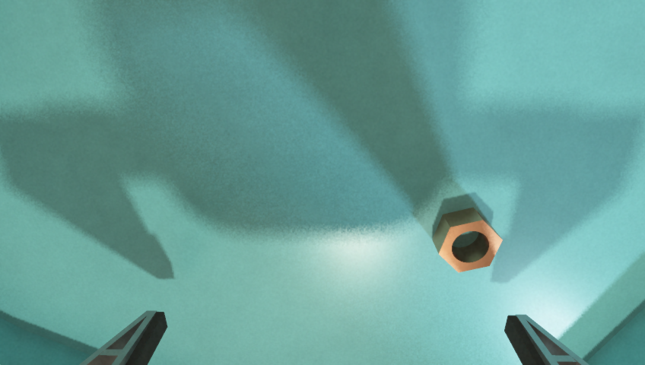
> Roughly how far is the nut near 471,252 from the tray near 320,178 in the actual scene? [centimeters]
About 5.2 cm.
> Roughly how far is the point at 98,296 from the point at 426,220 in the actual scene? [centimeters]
About 11.5 cm.
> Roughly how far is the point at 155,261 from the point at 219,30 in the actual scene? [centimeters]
About 7.7 cm.
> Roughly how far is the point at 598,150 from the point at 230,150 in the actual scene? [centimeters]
About 10.5 cm.
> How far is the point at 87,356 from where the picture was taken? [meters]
Approximately 0.143 m.
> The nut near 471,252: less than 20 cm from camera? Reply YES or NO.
YES.
